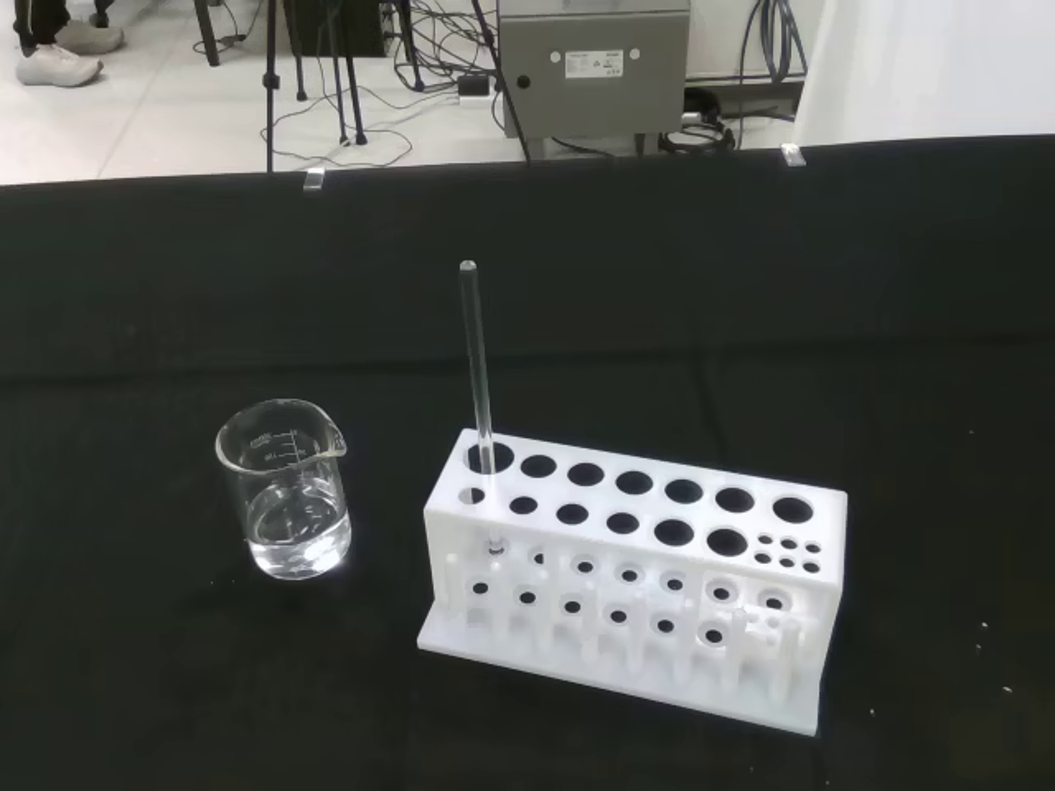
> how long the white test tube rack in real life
I'd guess 224 millimetres.
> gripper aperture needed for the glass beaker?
My estimate is 61 millimetres.
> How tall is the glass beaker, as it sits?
It stands 100 millimetres high.
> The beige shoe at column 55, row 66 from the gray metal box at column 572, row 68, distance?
Somewhere around 1732 millimetres.
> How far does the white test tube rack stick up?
It's 91 millimetres tall.
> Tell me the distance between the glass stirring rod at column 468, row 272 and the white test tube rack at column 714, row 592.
Roughly 226 millimetres.
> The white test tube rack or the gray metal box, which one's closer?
Should be the white test tube rack.
